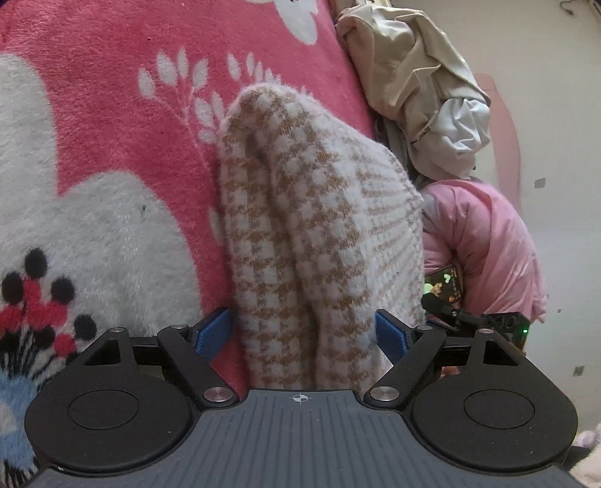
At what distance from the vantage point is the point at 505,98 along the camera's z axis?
110.0cm

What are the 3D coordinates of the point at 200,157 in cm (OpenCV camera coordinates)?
(-5.6, -5.0, 14.3)

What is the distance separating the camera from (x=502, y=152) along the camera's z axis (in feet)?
3.794

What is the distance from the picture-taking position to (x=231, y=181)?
146mm

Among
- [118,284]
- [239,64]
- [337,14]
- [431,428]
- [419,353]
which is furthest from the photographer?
[337,14]

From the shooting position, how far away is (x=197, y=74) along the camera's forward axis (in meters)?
0.138

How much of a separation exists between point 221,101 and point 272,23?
137 millimetres

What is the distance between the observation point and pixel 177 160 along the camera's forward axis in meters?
0.130

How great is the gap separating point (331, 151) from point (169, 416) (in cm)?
13.4

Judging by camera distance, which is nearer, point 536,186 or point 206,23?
point 206,23

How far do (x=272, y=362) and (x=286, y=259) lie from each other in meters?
0.059

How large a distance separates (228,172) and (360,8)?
0.458 meters

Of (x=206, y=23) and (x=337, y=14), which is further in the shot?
(x=337, y=14)

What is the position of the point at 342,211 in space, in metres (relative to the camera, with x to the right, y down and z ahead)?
(0.020, -0.018, 0.136)

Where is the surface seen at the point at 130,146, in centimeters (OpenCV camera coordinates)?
(-7.7, -4.6, 10.4)

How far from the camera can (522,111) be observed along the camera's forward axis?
1.064 m

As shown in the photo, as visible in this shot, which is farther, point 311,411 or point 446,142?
point 446,142

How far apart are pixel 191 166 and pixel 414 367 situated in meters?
0.137

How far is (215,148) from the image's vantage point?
5.99 inches

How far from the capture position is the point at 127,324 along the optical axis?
10.1 centimetres

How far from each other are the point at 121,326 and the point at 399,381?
107 mm

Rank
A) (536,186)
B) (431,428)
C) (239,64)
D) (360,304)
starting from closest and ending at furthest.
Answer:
(431,428)
(360,304)
(239,64)
(536,186)

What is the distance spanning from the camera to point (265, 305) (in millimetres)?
148
